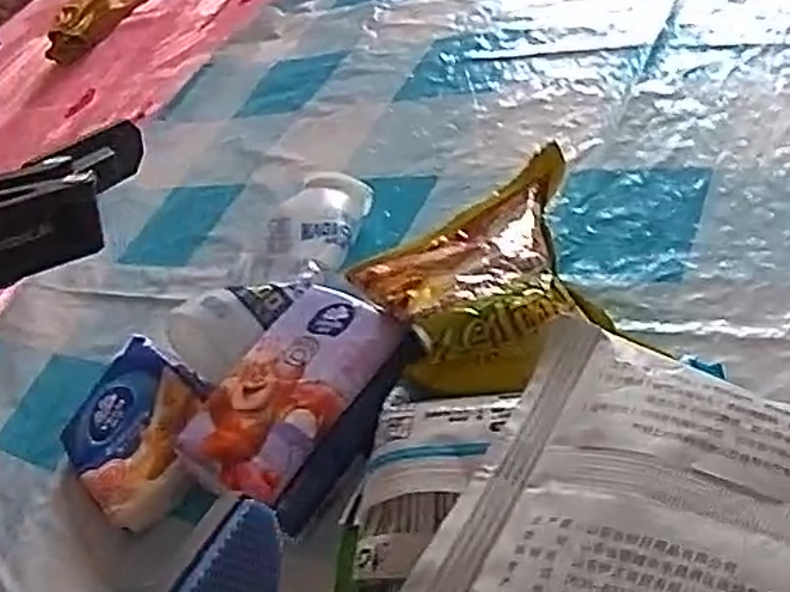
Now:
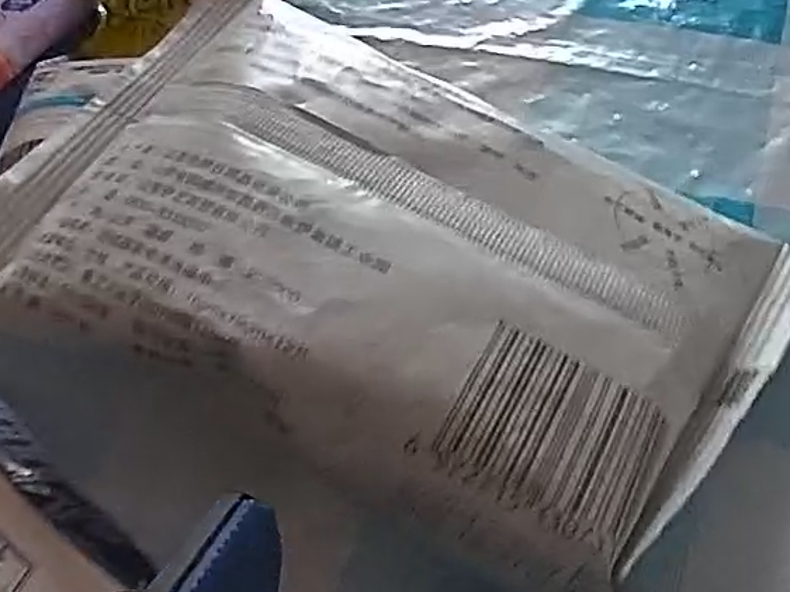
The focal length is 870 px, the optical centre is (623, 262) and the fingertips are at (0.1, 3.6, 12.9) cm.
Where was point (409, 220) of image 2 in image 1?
out of view
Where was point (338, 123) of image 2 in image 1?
[732, 479]
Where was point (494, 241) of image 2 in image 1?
out of view
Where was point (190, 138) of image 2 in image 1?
[606, 513]
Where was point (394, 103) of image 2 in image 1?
[773, 448]
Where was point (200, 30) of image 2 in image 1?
[558, 381]
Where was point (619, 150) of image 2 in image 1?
out of view
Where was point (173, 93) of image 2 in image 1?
[562, 456]
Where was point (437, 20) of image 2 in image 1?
[745, 309]
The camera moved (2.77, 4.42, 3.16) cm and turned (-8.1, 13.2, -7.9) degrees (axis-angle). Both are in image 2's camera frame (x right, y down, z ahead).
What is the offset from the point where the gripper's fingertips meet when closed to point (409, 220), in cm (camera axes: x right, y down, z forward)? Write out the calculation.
Same point in image 1: out of view, so can't triangulate
Depth by eye ≈ 13.6 cm
Right of the camera = (x - centre x) × depth / focal length = (409 - 623) × 13.6 / 870 = -3.3 cm
Down from the camera = (y - centre y) × depth / focal length = (220 - 262) × 13.6 / 870 = -0.7 cm
Offset = (right, down, depth) - fingertips = (-3.3, -0.7, 13.6) - (0.1, 3.6, 12.9) = (-3.4, -4.3, 0.7) cm
Is that point where the fingertips would close? no
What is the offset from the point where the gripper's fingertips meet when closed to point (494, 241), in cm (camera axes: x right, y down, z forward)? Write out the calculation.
Same point in image 1: out of view, so can't triangulate
Depth by eye ≈ 14.0 cm
Right of the camera = (x - centre x) × depth / focal length = (494 - 623) × 14.0 / 870 = -2.1 cm
Down from the camera = (y - centre y) × depth / focal length = (241 - 262) × 14.0 / 870 = -0.3 cm
Offset = (right, down, depth) - fingertips = (-2.1, -0.3, 14.0) - (0.1, 3.6, 12.9) = (-2.2, -3.9, 1.1) cm
Is that point where the fingertips would close? no
